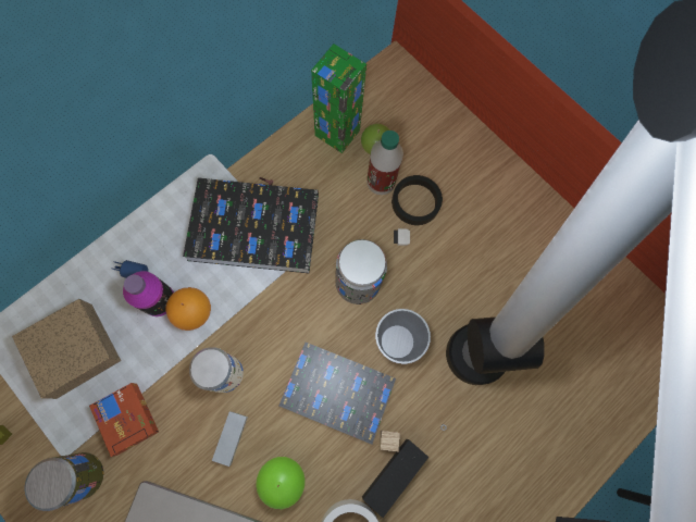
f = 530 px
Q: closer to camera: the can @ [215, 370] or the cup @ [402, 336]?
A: can
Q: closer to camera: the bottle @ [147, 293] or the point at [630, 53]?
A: bottle @ [147, 293]
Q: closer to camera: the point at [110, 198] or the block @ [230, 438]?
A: block @ [230, 438]
